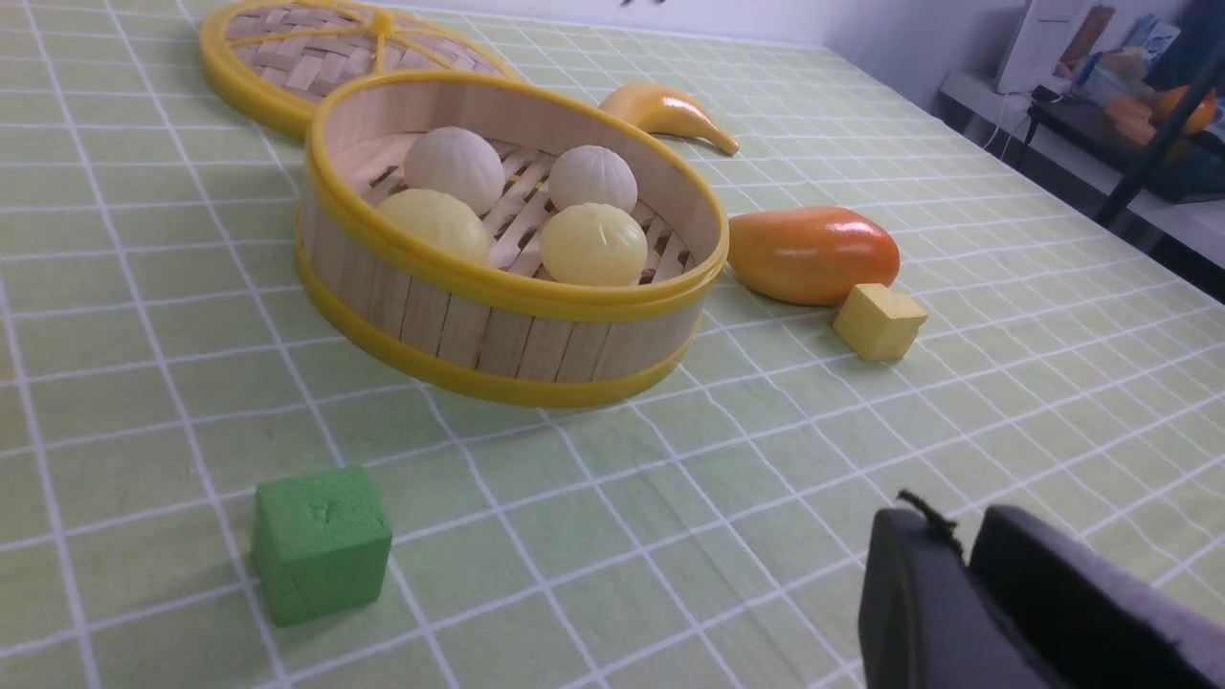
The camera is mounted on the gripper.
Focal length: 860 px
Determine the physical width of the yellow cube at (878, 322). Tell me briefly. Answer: Approximately 0.047 metres.
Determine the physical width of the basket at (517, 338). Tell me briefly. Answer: Approximately 0.195 metres.
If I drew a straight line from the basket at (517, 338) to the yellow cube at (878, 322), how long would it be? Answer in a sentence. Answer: I'd say 0.245 metres.
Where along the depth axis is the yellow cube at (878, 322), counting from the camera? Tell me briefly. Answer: Somewhere near 0.520 metres.
